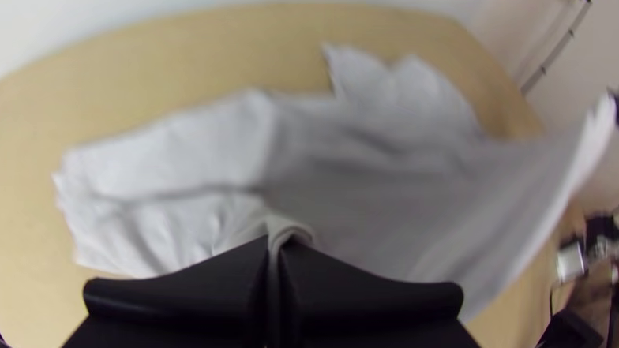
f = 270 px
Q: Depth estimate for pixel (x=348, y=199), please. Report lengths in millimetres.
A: Maybe 281 mm.
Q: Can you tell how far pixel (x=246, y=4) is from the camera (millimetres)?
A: Looks like 428 mm.
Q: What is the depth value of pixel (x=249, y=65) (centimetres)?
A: Looks like 34.3 cm.
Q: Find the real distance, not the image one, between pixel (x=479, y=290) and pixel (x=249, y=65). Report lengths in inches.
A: The distance is about 16.3 in.
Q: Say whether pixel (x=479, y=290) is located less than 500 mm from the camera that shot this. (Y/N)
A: Y
